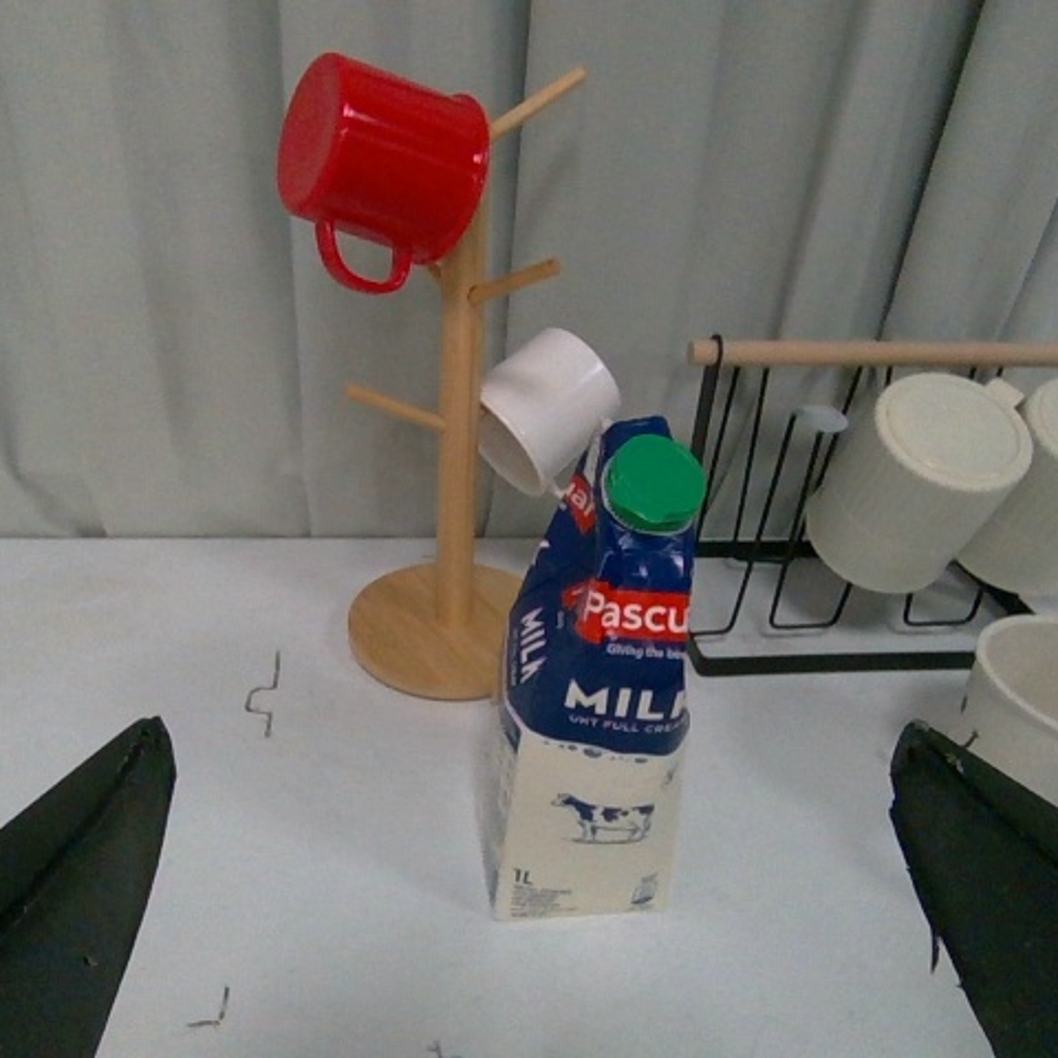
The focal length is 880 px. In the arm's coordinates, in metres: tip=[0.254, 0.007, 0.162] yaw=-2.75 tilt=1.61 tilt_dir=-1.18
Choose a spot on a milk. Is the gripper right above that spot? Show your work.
Milk: pixel (596, 691)
Where the gripper would land: below the picture
Offset right in the picture ≈ 0.048 m
Offset up in the picture ≈ 0.153 m
Picture right, in the arm's axes = (cos(yaw), sin(yaw)) = (cos(-2.75), sin(-2.75)) = (-0.924, -0.382)
Picture up, in the arm's axes = (-sin(yaw), cos(yaw)) = (0.382, -0.924)
Move = offset right × picture right + offset up × picture up = 0.048 × (-0.924, -0.382) + 0.153 × (0.382, -0.924) = (0.014, -0.160) m
Target = tip + move = (0.254, 0.007) + (0.014, -0.160) = (0.268, -0.153) m
Length of the move = √(0.014² + (-0.160)²) = 0.161 m
Lined up (within 0.02 m)? 0.161 ≥ 0.02, so no
